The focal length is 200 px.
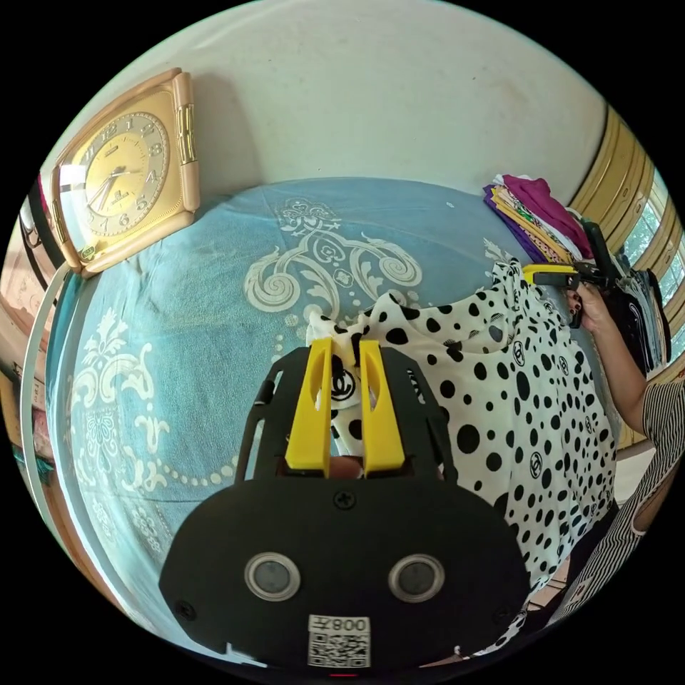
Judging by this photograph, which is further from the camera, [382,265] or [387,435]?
[382,265]

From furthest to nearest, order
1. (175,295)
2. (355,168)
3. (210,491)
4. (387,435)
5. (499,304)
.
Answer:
1. (355,168)
2. (499,304)
3. (175,295)
4. (210,491)
5. (387,435)

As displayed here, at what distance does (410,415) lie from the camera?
0.250 ft

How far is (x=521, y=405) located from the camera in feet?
0.656

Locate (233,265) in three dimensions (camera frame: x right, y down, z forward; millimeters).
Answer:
(-154, -114, 237)

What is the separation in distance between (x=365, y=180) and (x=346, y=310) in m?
0.406

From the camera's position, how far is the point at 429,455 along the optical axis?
2.43 inches

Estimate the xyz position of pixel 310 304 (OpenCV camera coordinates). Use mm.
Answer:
(-41, -51, 226)

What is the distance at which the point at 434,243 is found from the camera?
307 millimetres

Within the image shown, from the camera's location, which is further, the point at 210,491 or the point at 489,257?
the point at 489,257

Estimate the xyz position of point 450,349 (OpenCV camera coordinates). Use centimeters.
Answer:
(12.3, 0.2, 21.7)

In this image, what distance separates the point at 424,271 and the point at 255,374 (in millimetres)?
263

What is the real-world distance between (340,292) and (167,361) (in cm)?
22.5

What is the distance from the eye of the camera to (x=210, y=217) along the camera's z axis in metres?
0.278

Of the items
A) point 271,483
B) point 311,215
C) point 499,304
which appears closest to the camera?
point 271,483

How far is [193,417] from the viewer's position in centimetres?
15.8

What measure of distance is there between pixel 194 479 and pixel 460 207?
0.735 m

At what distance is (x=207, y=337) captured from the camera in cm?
19.3

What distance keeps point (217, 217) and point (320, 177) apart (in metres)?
0.266

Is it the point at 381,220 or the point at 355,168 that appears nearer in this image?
the point at 381,220

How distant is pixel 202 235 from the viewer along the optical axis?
25.8 cm

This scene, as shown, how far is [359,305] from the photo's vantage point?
0.233 m

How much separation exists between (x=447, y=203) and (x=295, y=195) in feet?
1.254
